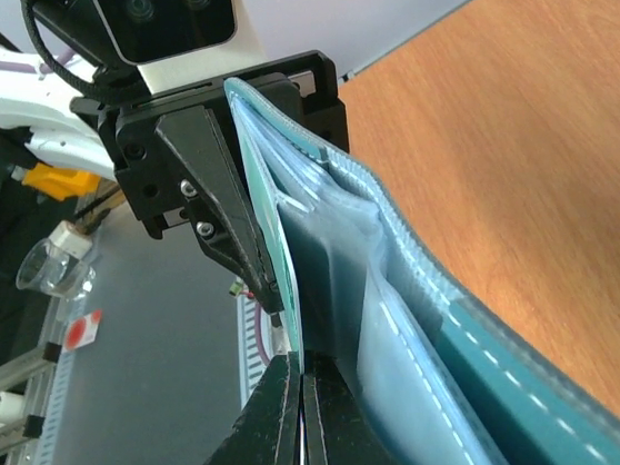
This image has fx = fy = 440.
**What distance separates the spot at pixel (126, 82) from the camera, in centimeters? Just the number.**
23.1

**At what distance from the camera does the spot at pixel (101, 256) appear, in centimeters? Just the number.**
78.1

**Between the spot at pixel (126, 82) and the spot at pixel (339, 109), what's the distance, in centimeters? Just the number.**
12.2

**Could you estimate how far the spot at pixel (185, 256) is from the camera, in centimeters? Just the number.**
63.5

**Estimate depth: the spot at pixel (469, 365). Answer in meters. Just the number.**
0.073

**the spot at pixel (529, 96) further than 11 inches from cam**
yes

